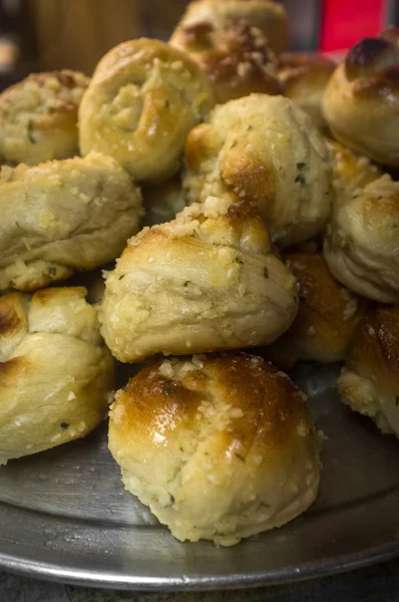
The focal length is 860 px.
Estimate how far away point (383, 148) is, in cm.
30.5
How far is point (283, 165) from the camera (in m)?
0.274
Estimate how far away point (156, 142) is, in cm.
29.3
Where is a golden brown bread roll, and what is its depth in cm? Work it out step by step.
Location: (216, 446)
Opposite edges: (111, 408), (318, 483)
Span in pixels = sqrt((318 - 111)**2 + (483 - 408)**2) = 220 px
Physical span ~ 6.0 cm
Distance = focal length * physical span / span in pixels = 860 * 6.0 / 220 = 23.5 cm
